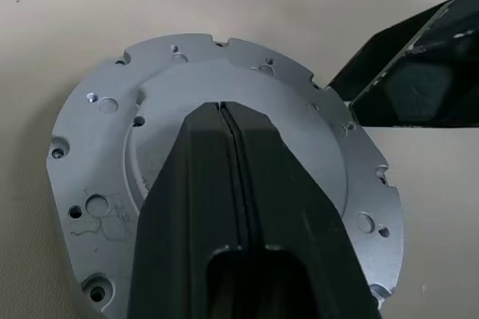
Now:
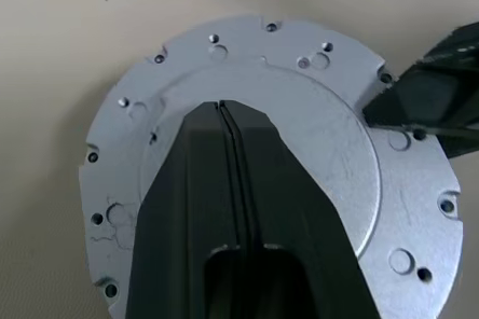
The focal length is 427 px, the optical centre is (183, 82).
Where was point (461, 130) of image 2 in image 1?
moved
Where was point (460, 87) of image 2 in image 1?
moved
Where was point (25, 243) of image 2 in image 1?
out of view
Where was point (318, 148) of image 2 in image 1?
hidden
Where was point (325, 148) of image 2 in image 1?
hidden
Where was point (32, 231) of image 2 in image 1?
out of view
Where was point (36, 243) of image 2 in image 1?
out of view
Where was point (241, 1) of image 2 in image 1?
out of view
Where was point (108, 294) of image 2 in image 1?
on the gripper
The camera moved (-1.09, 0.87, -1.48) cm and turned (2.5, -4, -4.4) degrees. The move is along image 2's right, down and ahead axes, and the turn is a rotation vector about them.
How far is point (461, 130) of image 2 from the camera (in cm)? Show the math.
Same point in image 1: it moved, so can't triangulate
Estimated depth ≈ 10.2 cm
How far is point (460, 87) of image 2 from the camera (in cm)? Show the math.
Same point in image 1: it moved, so can't triangulate
Estimated depth ≈ 10.1 cm
